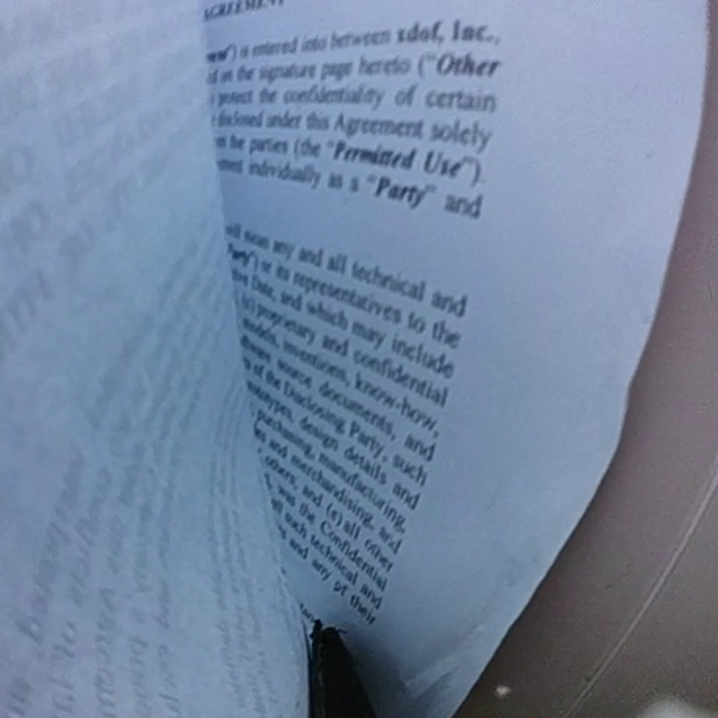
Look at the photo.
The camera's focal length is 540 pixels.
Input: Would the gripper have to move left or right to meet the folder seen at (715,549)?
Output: I'm going with right.
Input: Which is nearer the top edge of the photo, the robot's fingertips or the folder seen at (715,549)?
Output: The folder seen at (715,549) is nearer the top of the photo than the robot's fingertips.
